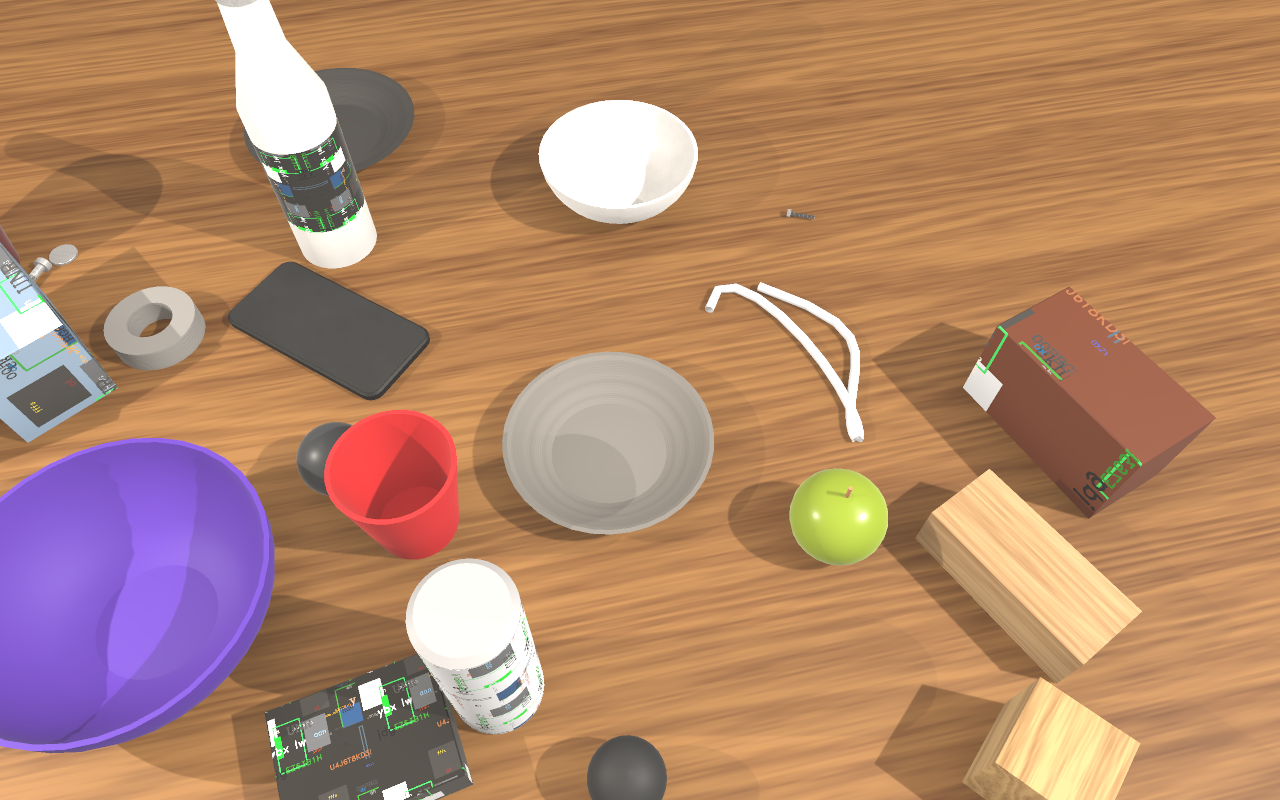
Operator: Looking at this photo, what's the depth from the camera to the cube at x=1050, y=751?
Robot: around 45 centimetres
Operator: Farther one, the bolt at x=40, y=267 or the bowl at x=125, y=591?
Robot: the bolt
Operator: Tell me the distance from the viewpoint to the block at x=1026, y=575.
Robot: around 52 centimetres
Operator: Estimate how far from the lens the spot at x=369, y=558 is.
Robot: around 56 centimetres
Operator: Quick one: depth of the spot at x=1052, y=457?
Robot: around 58 centimetres
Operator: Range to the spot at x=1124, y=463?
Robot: around 53 centimetres
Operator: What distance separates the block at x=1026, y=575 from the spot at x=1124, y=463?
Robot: around 9 centimetres
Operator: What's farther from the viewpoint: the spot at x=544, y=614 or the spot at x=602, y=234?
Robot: the spot at x=602, y=234
